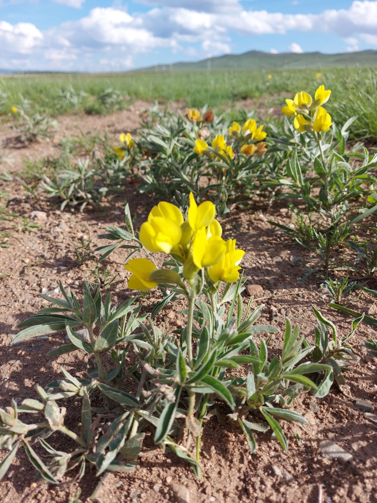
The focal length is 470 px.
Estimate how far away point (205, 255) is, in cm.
23.3
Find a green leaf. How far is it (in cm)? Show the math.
Pixel: (40, 331)
Endpoints: (12, 338), (79, 321)
Span in the image = √((79 - 12)² + (338 - 321)²) = 69 px
Physical span ≈ 4.3 cm
Depth = focal length × physical span / span in the image = 470 × 4.3 / 69 = 29.3 cm
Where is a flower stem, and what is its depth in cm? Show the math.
Pixel: (190, 330)
Endpoints: (190, 295), (190, 368)
Span in the image = 368 - 295 = 73 px
Physical span ≈ 3.9 cm
Depth = focal length × physical span / span in the image = 470 × 3.9 / 73 = 25.1 cm
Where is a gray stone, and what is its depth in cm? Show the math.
Pixel: (334, 451)
Endpoints: (319, 444), (351, 459)
Span in the image = √((351 - 319)² + (459 - 444)²) = 35 px
Physical span ≈ 2.0 cm
Depth = focal length × physical span / span in the image = 470 × 2.0 / 35 = 26.9 cm
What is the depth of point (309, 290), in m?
0.398
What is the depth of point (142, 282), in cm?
24.9
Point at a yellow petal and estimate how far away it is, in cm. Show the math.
Pixel: (192, 212)
Endpoints: (191, 192), (192, 230)
Span in the image = √((192 - 191)² + (230 - 192)²) = 38 px
Physical span ≈ 1.8 cm
Depth = focal length × physical span / span in the image = 470 × 1.8 / 38 = 22.3 cm
